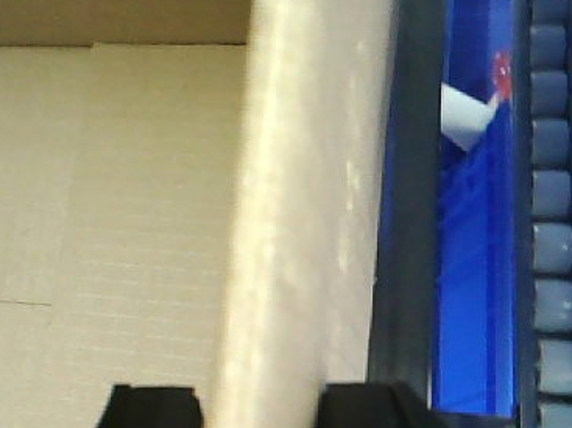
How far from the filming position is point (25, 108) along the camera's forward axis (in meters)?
0.357

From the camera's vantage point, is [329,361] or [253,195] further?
[329,361]

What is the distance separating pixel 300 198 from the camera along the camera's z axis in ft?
0.318

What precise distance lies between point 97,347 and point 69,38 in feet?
0.474

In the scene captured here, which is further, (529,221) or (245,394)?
(529,221)

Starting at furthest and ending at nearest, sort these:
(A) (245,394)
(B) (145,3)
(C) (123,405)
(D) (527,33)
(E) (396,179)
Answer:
(D) (527,33) → (E) (396,179) → (B) (145,3) → (C) (123,405) → (A) (245,394)

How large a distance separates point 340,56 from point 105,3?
0.234 m

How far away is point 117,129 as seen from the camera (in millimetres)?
346

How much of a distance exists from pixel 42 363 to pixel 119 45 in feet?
0.488

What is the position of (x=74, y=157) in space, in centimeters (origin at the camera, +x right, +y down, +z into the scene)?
(-9.6, -2.6, 34.6)

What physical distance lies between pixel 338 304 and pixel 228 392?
0.173 ft

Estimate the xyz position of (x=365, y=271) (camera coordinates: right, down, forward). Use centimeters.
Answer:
(1.9, 1.4, 18.4)

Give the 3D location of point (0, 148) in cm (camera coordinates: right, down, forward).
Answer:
(-13.2, -3.0, 35.3)

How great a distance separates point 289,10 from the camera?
0.311 ft

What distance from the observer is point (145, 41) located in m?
0.353

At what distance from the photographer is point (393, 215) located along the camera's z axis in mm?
403

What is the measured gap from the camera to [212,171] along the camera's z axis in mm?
336

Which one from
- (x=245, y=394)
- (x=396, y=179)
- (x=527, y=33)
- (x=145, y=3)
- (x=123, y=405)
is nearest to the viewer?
(x=245, y=394)

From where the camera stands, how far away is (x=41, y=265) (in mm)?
335

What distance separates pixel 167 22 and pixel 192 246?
98 mm

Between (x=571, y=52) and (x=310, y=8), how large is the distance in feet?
1.542

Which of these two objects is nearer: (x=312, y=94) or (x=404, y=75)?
(x=312, y=94)

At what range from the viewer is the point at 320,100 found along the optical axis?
0.101 metres
